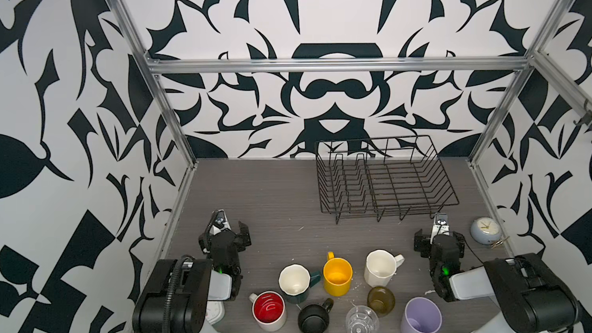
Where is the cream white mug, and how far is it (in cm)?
(381, 265), 88.8 cm
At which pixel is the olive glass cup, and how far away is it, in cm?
(381, 300), 85.9 cm
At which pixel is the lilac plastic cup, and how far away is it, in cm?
(424, 318), 79.5 cm
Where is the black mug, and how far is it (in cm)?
(313, 320), 82.7 cm
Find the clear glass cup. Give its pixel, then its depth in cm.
(362, 322), 83.0 cm
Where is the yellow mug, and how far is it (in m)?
(337, 274), 0.902 m
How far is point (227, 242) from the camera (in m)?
0.732
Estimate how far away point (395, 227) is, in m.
1.041
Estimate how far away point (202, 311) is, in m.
0.510
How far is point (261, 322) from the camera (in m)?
0.759
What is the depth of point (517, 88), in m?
1.002
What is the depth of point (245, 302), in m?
0.846
